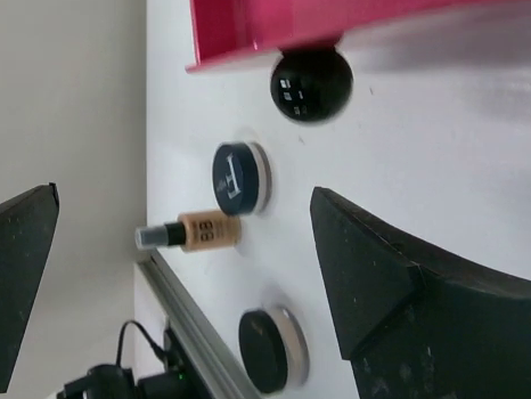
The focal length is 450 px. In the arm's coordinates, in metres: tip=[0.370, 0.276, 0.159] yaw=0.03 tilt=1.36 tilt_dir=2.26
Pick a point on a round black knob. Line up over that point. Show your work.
Round black knob: pixel (311, 87)
Spot straight below the gripper: (482, 185)
Error right in the picture: about 0.007 m, after correcting for the viewing angle (in raw pixels, the point is left of the landing spot)
Error up in the picture: about 0.038 m
Picture right, in the arm's axes = (cos(yaw), sin(yaw)) = (cos(0.03), sin(0.03)) = (1.000, 0.030)
Picture up, in the arm's axes = (-sin(yaw), cos(yaw)) = (-0.030, 1.000)
Move = error right * picture right + error up * picture up = 0.007 * (1.000, 0.030) + 0.038 * (-0.030, 1.000) = (0.006, 0.038) m
Goal = tip + move = (0.370, 0.276) + (0.006, 0.038) = (0.376, 0.314) m
Distance to move = sqrt(0.006^2 + 0.038^2) = 0.038 m
Already lined up (within 0.02 m)? 0.038 >= 0.02, so no
